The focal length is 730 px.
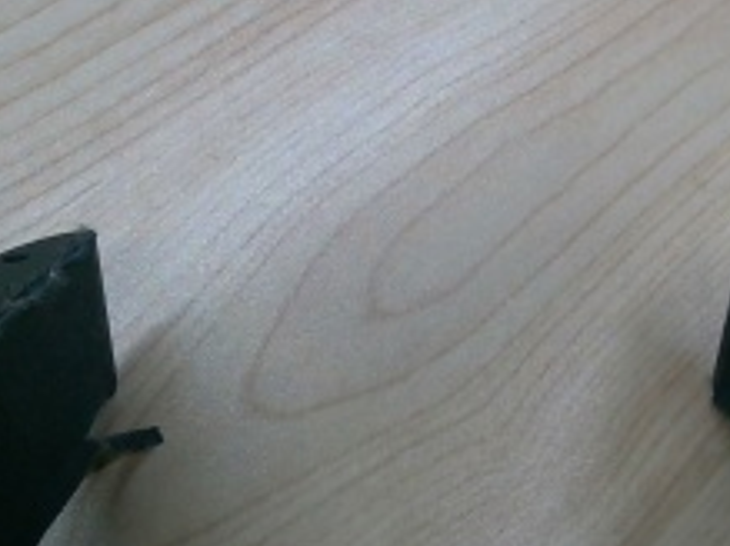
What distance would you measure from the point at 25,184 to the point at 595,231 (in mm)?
88

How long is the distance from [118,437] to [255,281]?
0.028m

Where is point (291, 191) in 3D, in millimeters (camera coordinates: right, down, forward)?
(-11, -13, 112)

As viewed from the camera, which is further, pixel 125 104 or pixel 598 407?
pixel 125 104

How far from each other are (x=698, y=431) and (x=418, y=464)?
3.8cm

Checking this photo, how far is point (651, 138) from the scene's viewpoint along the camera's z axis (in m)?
0.117

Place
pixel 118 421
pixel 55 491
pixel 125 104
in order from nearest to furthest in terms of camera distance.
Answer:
pixel 55 491
pixel 118 421
pixel 125 104

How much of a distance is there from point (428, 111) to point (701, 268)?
0.049m

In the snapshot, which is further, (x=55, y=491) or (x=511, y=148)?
(x=511, y=148)

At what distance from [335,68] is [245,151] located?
2.2cm

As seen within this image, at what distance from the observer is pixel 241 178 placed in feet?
0.371

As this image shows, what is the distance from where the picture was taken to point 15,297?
0.073 m

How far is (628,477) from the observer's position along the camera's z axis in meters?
0.094

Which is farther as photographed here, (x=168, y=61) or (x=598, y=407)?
(x=168, y=61)

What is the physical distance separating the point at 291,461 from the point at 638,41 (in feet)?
0.300

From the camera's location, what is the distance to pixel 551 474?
0.094m

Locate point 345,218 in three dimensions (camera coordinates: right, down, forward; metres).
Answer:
(-0.003, -0.008, 0.110)

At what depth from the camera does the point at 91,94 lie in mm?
120

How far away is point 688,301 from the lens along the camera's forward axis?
10.5cm

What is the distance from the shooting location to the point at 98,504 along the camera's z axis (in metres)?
0.092

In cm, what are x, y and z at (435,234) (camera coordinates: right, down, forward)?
(1.0, -0.6, 10.9)

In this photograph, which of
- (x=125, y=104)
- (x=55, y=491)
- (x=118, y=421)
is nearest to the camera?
(x=55, y=491)

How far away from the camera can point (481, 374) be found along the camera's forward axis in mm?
100
